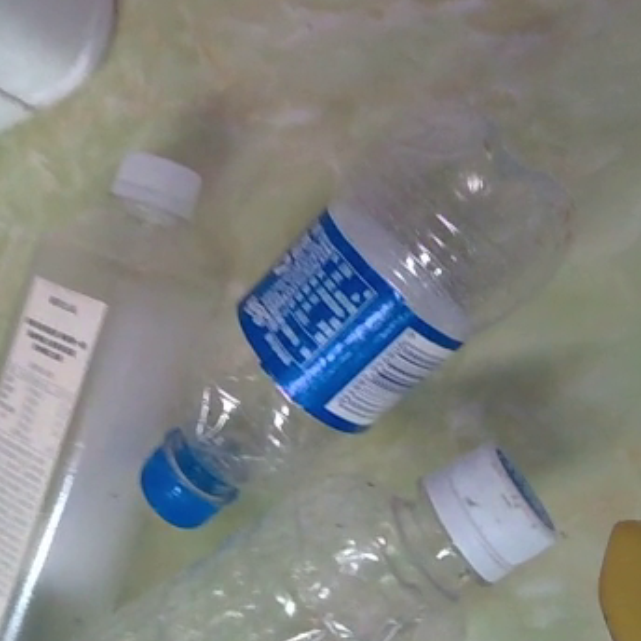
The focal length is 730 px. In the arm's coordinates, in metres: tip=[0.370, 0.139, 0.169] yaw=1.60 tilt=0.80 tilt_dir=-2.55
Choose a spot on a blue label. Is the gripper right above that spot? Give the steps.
Blue label: at (338, 338)
Where the gripper would land: (446, 501)
Gap right in the image ≈ -0.022 m
Gap up in the image ≈ 0.043 m
Image right, in the arm's axes = (cos(yaw), sin(yaw)) = (cos(1.60), sin(1.60)) = (-0.029, 1.000)
Image up, in the arm's axes = (-sin(yaw), cos(yaw)) = (-1.000, -0.029)
Move = gap right × image right + gap up × image up = -0.022 × (-0.029, 1.000) + 0.043 × (-1.000, -0.029) = (-0.042, -0.023) m
New position = tip + move = (0.370, 0.139) + (-0.042, -0.023) = (0.328, 0.116) m
Length of the move = √((-0.042)² + (-0.023)²) = 0.048 m
Lined up (within 0.02 m)? 0.048 ≥ 0.02, so no
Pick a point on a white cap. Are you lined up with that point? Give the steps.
White cap: at (498, 524)
Where the gripper would land: (446, 501)
Gap right in the image ≈ 0.013 m
Gap up in the image ≈ -0.005 m
Image right, in the arm's axes = (cos(yaw), sin(yaw)) = (cos(1.60), sin(1.60)) = (-0.029, 1.000)
Image up, in the arm's axes = (-sin(yaw), cos(yaw)) = (-1.000, -0.029)
Move = gap right × image right + gap up × image up = 0.013 × (-0.029, 1.000) + (-0.005) × (-1.000, -0.029) = (0.005, 0.013) m
New position = tip + move = (0.370, 0.139) + (0.005, 0.013) = (0.375, 0.152) m
Length of the move = √(0.005² + 0.013²) = 0.014 m
Lined up (within 0.02 m)? 0.014 < 0.02, so yes
